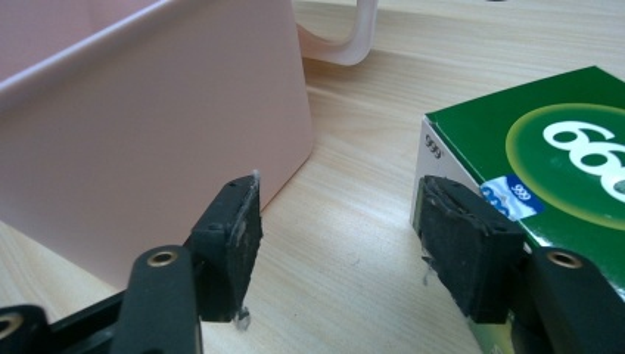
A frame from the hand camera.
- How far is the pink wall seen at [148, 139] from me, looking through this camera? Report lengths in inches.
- approximately 4.7in
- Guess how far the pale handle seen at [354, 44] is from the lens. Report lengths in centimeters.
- approximately 24.7cm
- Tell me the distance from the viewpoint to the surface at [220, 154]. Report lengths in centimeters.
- approximately 15.2cm
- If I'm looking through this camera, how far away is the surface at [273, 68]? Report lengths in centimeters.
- approximately 16.1cm
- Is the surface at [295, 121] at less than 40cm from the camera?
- yes
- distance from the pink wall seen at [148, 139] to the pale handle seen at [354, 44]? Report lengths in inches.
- approximately 7.2in
